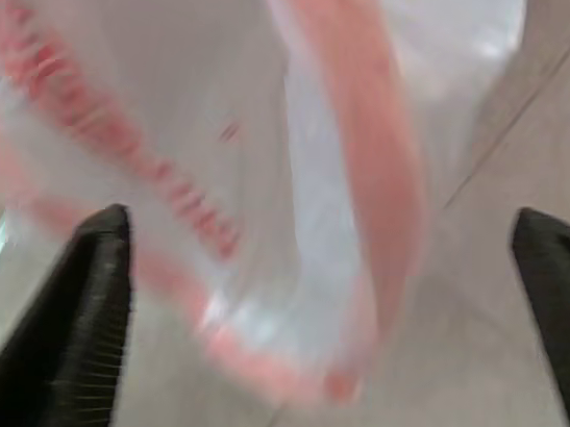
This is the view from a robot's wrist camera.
What's the z-distance of the surface at <3, 237> from the camera (inches)? Answer in a sentence. Measured from the camera, the surface at <3, 237> is 33.7 in away.
What distance is the surface at <566, 80> from the camera at (inches)? Answer in a sentence. From the viewpoint of this photo, the surface at <566, 80> is 22.1 in away.
Work out how far the surface at <466, 358> is from the camera's viewpoint. I need it in inches. Answer in a sentence. In camera coordinates, the surface at <466, 358> has a depth of 22.0 in.
Would you say the surface at <244, 410> or the surface at <467, 392> is farther from the camera? Answer in a sentence. Out of the surface at <244, 410> and the surface at <467, 392>, the one further from the camera is the surface at <244, 410>.
Need depth of the surface at <442, 315> from the camera. I need it in inches. Answer in a sentence. Seen from the camera, the surface at <442, 315> lies at a depth of 22.8 in.
